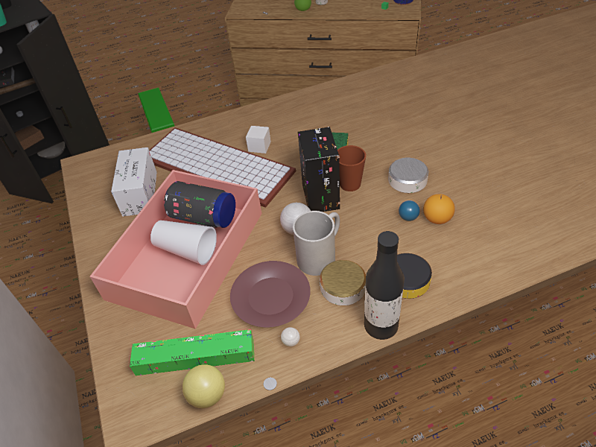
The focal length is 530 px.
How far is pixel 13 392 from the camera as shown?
1.329m

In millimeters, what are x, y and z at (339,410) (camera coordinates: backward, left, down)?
(-1748, -136, 615)

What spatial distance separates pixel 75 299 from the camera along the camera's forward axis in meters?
2.132

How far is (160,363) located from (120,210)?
40.7 cm

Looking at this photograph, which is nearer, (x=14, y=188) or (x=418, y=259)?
(x=418, y=259)

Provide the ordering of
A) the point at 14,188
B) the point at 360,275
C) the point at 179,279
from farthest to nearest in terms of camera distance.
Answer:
the point at 14,188, the point at 179,279, the point at 360,275

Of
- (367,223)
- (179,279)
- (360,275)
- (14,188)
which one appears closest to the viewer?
(360,275)

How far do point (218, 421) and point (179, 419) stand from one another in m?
0.062

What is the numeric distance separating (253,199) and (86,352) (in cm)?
123.6

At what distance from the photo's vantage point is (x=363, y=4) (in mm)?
2262

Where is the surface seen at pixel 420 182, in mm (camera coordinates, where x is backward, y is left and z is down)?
(-1132, -261, -86)

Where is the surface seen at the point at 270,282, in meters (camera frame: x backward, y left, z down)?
(-1.011, 0.052, 0.113)

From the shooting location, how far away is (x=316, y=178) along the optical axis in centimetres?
106.0

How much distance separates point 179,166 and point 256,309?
0.443 m

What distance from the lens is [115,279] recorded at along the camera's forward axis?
102.9cm

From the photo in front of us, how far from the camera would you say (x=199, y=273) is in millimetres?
1040

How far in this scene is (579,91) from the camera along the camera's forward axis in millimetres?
1358

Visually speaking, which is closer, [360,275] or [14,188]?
[360,275]

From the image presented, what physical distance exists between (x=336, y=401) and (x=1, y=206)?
6.066 ft

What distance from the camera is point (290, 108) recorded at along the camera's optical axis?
4.580 feet

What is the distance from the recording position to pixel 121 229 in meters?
1.141

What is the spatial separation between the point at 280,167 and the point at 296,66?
1.294 metres
